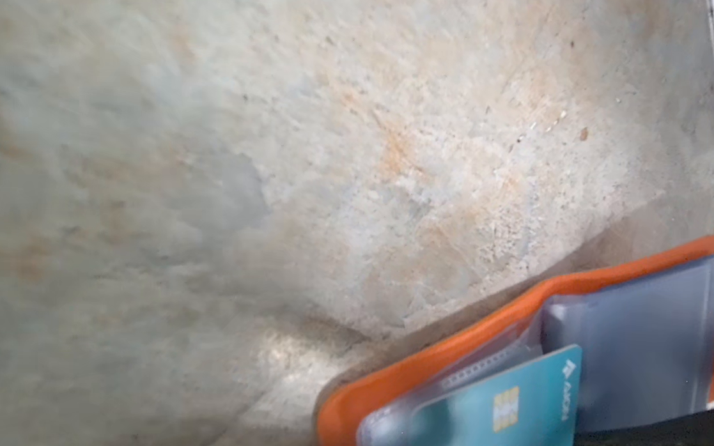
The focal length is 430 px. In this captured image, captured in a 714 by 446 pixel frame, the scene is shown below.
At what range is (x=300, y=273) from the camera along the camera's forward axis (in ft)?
0.28

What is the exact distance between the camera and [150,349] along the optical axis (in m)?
0.08

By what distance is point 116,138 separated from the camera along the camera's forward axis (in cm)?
6.9

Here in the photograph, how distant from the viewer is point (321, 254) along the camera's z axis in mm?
88

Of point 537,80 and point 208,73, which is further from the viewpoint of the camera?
point 537,80

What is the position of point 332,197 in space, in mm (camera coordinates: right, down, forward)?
(-4, -5, 87)

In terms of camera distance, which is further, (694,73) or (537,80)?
(694,73)

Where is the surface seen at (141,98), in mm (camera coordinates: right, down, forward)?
(-32, -18, 69)

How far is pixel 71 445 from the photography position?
7.3cm

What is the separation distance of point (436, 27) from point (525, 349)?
83 mm

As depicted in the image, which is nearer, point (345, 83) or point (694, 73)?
point (345, 83)

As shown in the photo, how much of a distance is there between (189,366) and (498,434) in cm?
7.6

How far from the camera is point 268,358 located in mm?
86

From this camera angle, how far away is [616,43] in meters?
0.12

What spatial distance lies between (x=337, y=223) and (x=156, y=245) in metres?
0.03

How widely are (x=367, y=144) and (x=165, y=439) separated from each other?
63mm

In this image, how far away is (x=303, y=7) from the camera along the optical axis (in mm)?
78

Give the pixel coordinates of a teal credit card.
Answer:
(504,437)
